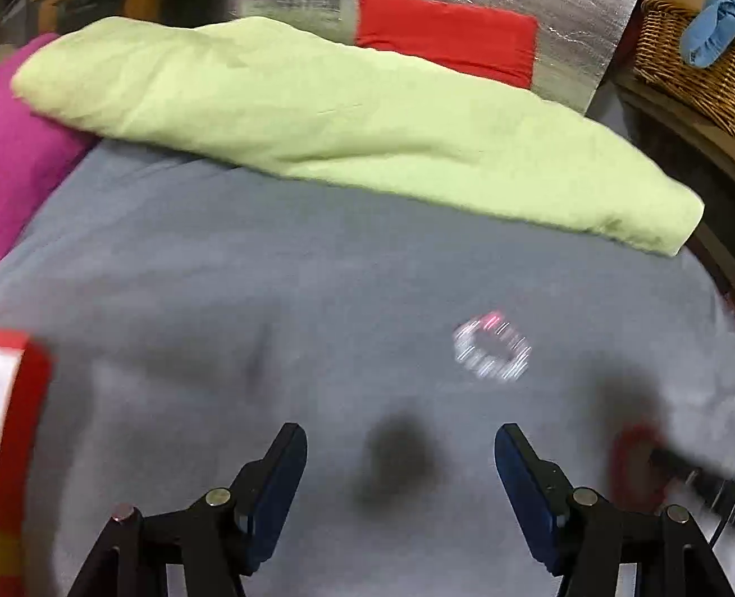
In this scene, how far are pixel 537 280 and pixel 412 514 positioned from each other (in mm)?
202

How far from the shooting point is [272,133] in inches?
10.54

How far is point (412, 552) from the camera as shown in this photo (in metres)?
0.119

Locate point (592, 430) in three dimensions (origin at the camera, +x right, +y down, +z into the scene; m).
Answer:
(0.138, 0.078, 0.167)

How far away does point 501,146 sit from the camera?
31.2cm

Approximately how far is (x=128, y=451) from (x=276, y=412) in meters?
0.085

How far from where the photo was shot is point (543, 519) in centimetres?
6.2

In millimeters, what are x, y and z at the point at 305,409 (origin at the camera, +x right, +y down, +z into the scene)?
(-31, 54, 163)

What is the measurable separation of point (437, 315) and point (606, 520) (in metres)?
0.166

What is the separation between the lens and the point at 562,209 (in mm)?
307

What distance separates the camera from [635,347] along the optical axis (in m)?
0.223

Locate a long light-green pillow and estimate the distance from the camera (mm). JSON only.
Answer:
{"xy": [342, 118], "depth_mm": 269}

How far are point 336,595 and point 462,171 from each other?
1.091 feet

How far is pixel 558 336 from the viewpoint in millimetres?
215

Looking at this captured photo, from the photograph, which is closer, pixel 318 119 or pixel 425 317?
pixel 425 317

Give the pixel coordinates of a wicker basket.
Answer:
[718,68]

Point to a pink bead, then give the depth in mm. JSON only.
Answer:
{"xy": [493, 321], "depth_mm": 214}

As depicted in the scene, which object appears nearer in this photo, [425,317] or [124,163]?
[425,317]

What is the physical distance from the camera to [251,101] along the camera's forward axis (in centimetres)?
25.0

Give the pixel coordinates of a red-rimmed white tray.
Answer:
(17, 460)

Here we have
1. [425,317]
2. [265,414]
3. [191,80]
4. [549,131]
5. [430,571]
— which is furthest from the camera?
[549,131]
